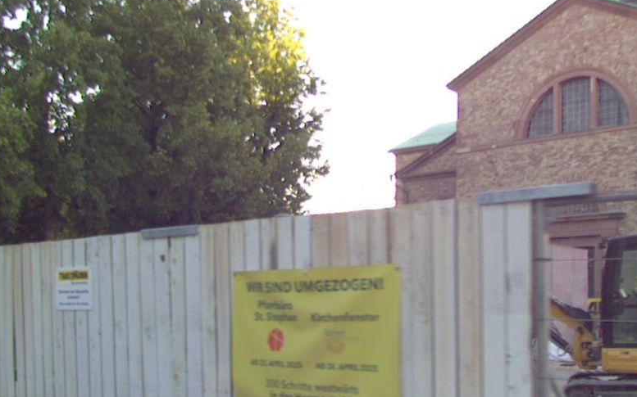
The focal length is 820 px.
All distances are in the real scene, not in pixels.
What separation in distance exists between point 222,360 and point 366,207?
1.36 metres

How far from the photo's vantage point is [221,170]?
28204 mm

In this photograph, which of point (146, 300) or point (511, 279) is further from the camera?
point (146, 300)

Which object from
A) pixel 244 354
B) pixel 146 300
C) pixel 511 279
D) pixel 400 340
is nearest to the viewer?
pixel 511 279

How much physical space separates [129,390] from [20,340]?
134cm

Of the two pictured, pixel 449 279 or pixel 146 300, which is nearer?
pixel 449 279

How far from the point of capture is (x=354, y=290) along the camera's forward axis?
4.18 meters

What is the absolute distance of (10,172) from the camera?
73.3 feet

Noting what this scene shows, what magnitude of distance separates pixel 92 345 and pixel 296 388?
1905mm

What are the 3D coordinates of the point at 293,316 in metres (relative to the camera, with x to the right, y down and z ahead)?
(-0.13, 0.63, 4.44)

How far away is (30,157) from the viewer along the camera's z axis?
26431 mm

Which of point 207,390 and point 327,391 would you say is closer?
point 327,391

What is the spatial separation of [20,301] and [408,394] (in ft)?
11.7

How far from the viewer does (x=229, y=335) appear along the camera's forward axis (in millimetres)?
4758

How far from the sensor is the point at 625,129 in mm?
46914

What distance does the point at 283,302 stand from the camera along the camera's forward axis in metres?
4.45

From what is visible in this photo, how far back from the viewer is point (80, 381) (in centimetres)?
567

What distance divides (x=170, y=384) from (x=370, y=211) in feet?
6.10

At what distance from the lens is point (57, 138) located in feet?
89.3

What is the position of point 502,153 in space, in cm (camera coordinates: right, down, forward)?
(1147, -266, 5171)

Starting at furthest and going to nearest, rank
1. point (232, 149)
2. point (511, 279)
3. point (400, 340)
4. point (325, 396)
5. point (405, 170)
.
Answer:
point (405, 170), point (232, 149), point (325, 396), point (400, 340), point (511, 279)

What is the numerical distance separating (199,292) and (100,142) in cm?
2409

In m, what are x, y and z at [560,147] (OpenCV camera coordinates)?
(14.35, -2.87, 49.30)
